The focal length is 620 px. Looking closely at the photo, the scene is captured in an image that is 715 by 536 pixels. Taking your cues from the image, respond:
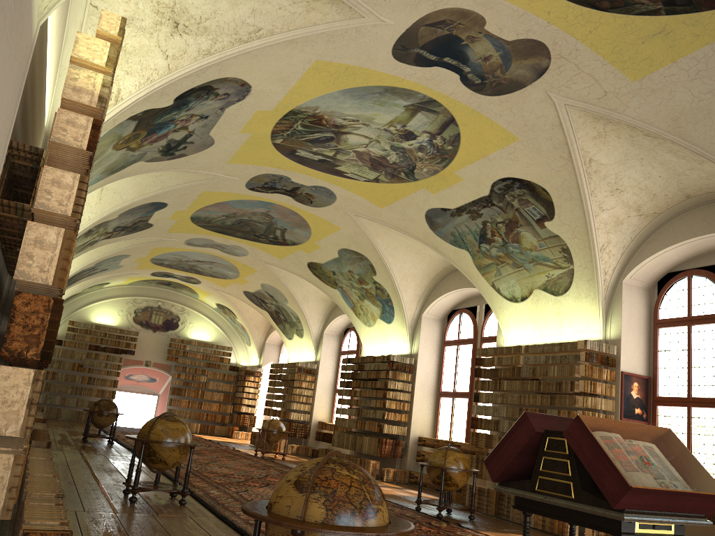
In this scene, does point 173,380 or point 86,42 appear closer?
point 86,42

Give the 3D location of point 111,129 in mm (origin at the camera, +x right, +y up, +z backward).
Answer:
(-3752, 2302, -9438)

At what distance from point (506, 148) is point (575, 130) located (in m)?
1.49

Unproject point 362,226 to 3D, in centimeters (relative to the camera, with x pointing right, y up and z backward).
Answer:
(15, 155, -1782)

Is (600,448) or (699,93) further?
(699,93)

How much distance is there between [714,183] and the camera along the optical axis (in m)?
11.2

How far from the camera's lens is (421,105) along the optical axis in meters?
11.5

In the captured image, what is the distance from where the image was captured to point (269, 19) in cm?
861

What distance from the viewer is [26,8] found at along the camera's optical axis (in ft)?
12.5

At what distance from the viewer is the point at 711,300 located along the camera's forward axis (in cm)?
1231

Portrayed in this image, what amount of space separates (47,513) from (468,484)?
10.8 m

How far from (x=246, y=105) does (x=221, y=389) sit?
24.9 meters

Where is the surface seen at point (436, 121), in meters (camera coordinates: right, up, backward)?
(1.52, 3.06, -11.96)

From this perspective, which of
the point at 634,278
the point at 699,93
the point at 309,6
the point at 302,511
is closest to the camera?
the point at 302,511

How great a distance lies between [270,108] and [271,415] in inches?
745

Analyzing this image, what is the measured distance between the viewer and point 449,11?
28.7ft

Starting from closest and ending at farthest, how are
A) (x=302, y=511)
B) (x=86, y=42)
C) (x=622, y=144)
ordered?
(x=302, y=511), (x=86, y=42), (x=622, y=144)

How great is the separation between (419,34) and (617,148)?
435 cm

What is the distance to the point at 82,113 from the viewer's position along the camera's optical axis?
5.22 m

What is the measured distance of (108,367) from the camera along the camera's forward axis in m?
31.4

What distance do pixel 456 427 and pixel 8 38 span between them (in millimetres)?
17121

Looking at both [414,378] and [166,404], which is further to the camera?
[166,404]

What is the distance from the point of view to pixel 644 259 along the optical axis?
42.2 ft
